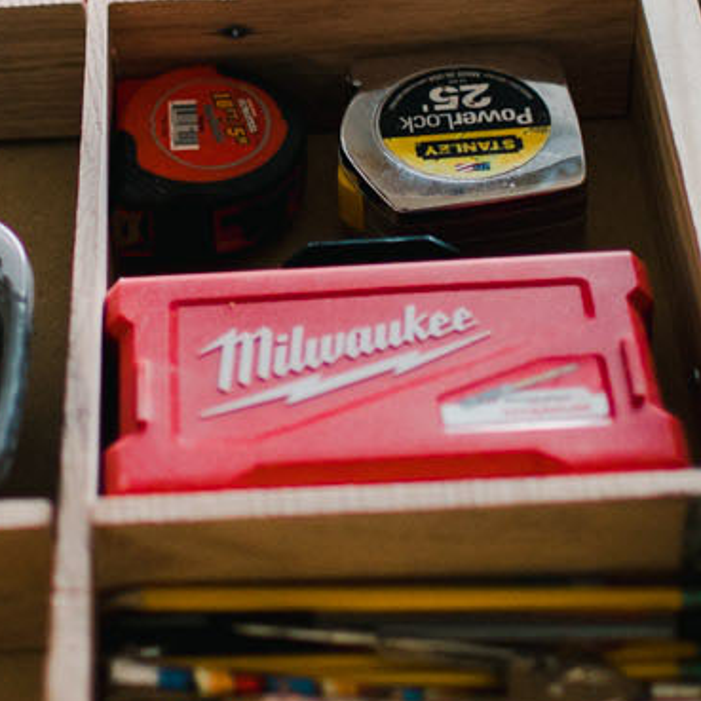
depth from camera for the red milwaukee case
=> 89.1cm
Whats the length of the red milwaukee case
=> 16.1cm
